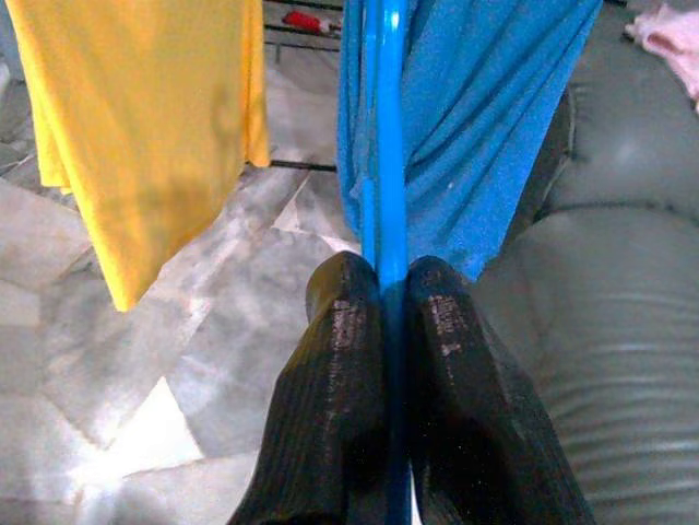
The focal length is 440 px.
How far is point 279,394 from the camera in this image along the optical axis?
0.060m

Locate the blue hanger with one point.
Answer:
(386,132)

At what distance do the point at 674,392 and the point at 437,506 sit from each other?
0.521 m

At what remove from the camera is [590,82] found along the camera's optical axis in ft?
1.928

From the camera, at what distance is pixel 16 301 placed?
84.4 centimetres

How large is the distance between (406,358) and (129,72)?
557mm

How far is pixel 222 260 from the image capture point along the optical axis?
96.3cm

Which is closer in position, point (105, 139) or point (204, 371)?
point (105, 139)

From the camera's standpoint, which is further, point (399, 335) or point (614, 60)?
point (614, 60)

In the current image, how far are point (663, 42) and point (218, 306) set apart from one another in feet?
2.733

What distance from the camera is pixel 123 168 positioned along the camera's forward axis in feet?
1.797

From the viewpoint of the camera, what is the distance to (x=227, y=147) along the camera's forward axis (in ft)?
2.417

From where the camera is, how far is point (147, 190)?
0.605 meters

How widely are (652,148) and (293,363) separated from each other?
0.642 metres

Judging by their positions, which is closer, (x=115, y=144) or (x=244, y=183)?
(x=115, y=144)

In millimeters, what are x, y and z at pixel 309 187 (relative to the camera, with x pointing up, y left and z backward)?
(183, 100, -1150)

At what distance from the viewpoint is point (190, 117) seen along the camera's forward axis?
2.044 feet

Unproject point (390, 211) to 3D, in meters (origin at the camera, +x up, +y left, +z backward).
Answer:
(0.010, -0.009, -0.093)
